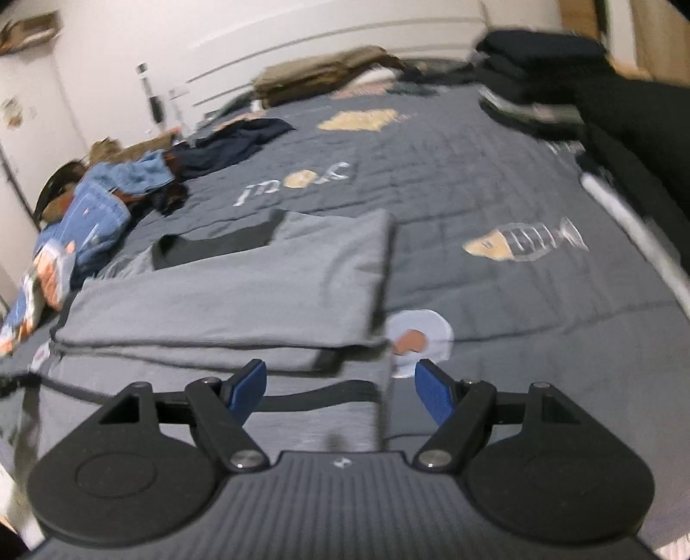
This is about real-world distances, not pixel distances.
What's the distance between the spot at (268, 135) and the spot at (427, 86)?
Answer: From the spot at (268, 135) to the spot at (427, 86) it is 25.3 inches.
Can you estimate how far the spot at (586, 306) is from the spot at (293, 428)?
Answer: The spot at (586, 306) lies at a distance from the spot at (293, 428) of about 10.1 inches.
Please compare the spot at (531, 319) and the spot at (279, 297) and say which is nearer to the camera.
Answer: In the comparison between the spot at (531, 319) and the spot at (279, 297), the closer to the camera is the spot at (531, 319).
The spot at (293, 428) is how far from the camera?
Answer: The distance from the camera to the spot at (293, 428) is 8.1 inches.
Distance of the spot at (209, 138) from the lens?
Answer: The picture puts the spot at (209, 138) at a depth of 34.9 inches.
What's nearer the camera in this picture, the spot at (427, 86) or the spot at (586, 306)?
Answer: Looking at the spot at (427, 86) and the spot at (586, 306), what sits nearer the lens is the spot at (586, 306).
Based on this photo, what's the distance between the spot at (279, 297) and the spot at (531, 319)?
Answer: From the spot at (279, 297) to the spot at (531, 319) it is 8.8 inches.
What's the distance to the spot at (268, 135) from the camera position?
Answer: The depth of the spot at (268, 135) is 32.4 inches.
